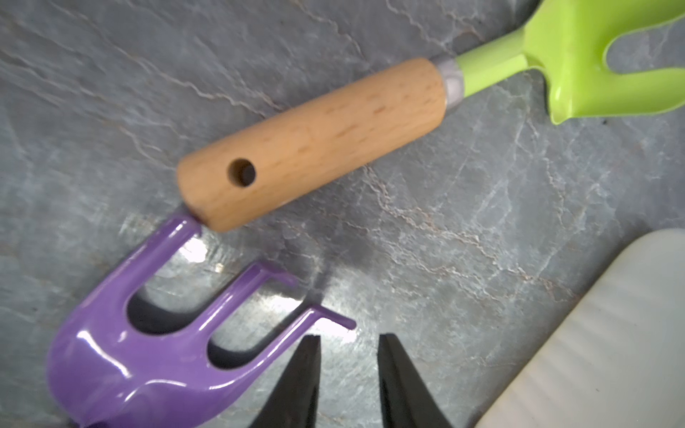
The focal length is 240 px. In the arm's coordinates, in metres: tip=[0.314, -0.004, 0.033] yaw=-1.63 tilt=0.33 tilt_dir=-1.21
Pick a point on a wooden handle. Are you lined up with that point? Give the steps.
Wooden handle: at (243, 176)
Spot straight below the gripper: (332, 309)
Offset right in the image ~ -0.029 m
Offset up in the image ~ 0.065 m
Image right, in the arm's axes = (cos(yaw), sin(yaw)) = (cos(-1.63), sin(-1.63)) = (-0.059, -0.998)
Image up, in the arm's axes = (-sin(yaw), cos(yaw)) = (0.998, -0.059)
Move = offset right * image right + offset up * image up = -0.029 * (-0.059, -0.998) + 0.065 * (0.998, -0.059) = (0.067, 0.025) m
Goal = tip + move = (0.314, -0.004) + (0.067, 0.025) = (0.381, 0.021) m
Distance to move = sqrt(0.067**2 + 0.025**2) = 0.072 m
Lined up (within 0.02 m)? 0.072 >= 0.02, so no
